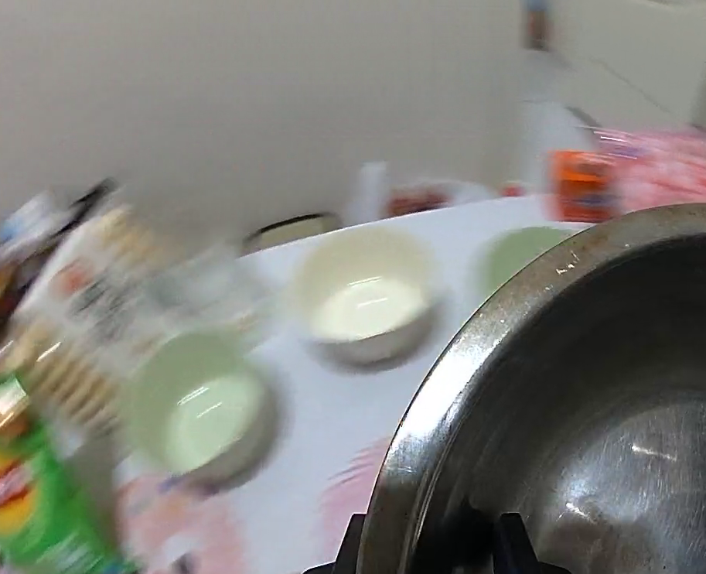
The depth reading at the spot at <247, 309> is 0.395 metres.
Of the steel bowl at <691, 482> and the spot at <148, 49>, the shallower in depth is the steel bowl at <691, 482>.
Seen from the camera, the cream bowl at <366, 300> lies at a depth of 0.422 metres.
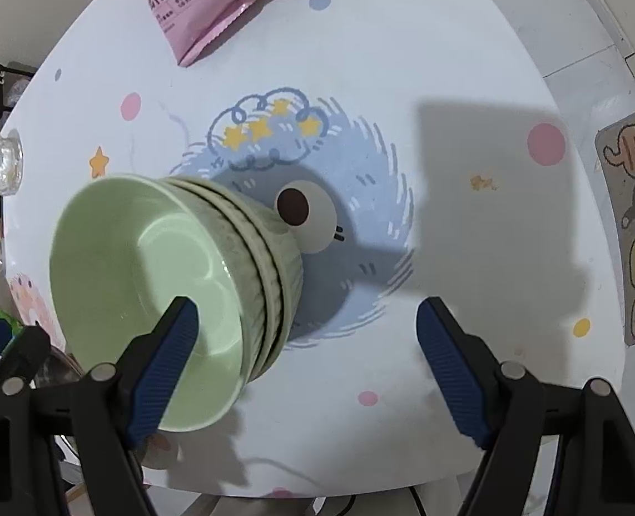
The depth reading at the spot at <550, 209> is 0.159 metres.
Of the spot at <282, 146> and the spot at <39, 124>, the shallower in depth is the spot at <282, 146>.
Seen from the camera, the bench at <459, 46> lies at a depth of 0.155 metres.
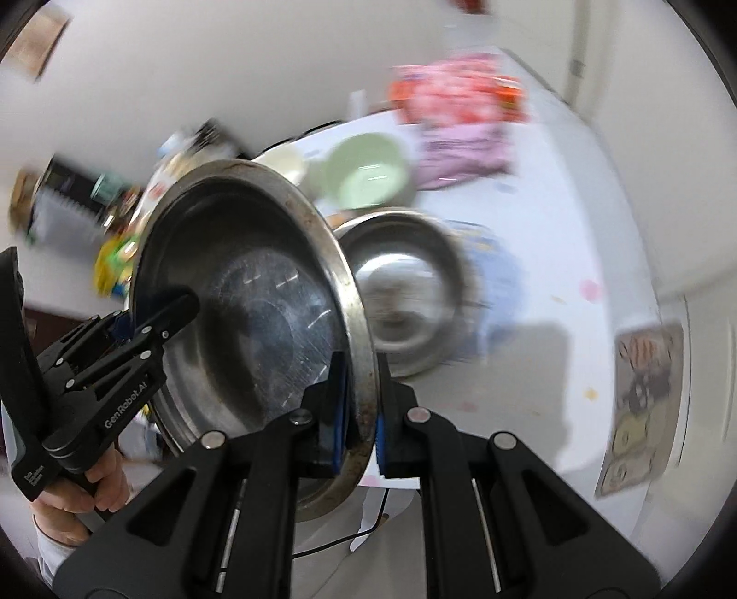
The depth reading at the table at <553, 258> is 0.266 metres.
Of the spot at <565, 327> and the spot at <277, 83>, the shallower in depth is the spot at <565, 327>.
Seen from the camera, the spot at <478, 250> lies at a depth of 0.302 metres.
